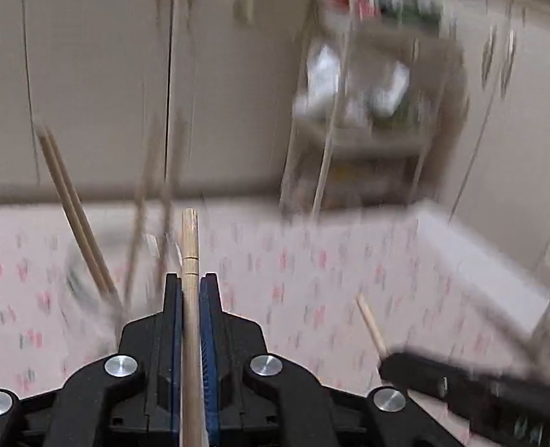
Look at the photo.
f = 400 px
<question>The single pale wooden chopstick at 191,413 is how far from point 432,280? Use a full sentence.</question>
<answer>A straight line from point 432,280 to the single pale wooden chopstick at 191,413 would be 14.4 inches long.</answer>
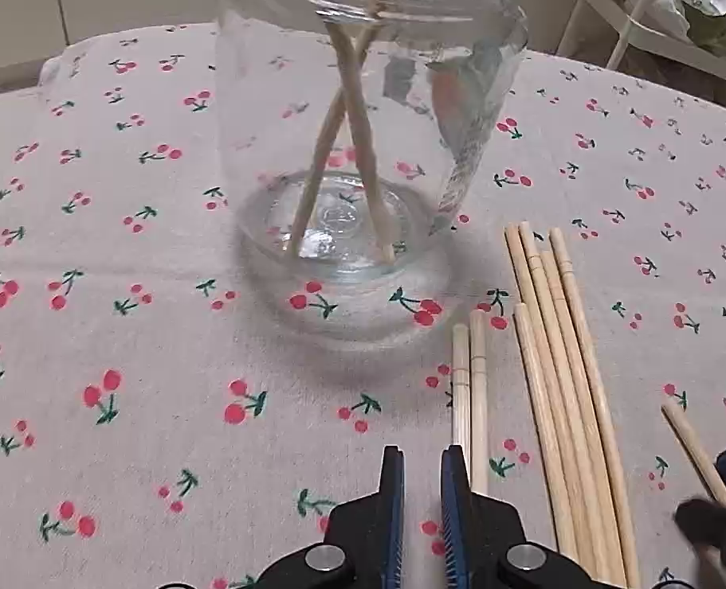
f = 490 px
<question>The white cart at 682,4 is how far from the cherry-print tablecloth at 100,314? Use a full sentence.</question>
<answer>A straight line from the cherry-print tablecloth at 100,314 to the white cart at 682,4 would be 35.4 inches long.</answer>
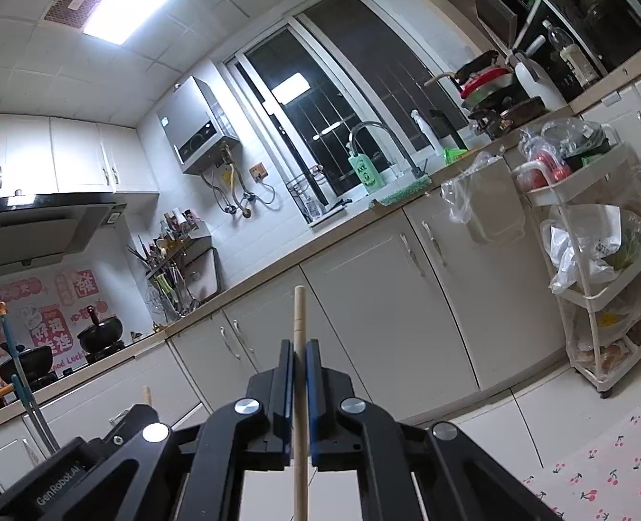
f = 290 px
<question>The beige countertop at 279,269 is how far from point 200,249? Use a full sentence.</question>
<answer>A straight line from point 200,249 to the beige countertop at 279,269 would be 34.8 inches long.</answer>
